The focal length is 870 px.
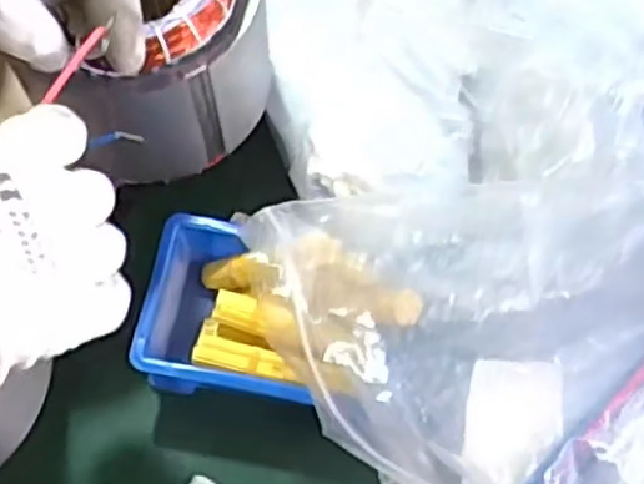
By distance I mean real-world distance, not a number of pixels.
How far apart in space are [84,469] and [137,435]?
3.6 cm

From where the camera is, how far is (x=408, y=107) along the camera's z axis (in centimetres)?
58.3

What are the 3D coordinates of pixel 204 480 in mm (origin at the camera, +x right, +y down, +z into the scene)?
(-67, 136, 499)

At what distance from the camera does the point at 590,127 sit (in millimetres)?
501

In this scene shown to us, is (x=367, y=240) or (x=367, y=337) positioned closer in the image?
(x=367, y=337)

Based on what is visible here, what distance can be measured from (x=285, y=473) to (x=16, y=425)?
15.5 centimetres

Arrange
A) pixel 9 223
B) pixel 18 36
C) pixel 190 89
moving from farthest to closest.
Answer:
pixel 190 89 > pixel 18 36 > pixel 9 223

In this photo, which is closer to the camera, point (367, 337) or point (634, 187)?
point (367, 337)

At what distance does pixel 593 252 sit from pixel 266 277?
193 mm

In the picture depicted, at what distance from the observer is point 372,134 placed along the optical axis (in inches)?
22.63

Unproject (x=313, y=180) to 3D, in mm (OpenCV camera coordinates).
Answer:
(-5, -40, 566)

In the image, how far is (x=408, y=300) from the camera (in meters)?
0.472

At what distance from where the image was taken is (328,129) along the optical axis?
0.575m

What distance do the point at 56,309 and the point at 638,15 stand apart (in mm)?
429

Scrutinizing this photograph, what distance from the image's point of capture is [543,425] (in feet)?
1.730

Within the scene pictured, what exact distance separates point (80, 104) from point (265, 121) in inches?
5.84

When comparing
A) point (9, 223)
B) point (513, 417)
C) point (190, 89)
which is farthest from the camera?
point (513, 417)

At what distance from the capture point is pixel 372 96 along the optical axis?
23.17 inches

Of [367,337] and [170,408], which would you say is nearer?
[367,337]

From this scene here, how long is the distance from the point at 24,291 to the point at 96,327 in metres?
0.052

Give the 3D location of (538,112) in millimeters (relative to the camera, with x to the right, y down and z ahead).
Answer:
(127, -76, 512)

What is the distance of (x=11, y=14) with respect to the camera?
37.9 centimetres

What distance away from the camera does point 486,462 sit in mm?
541
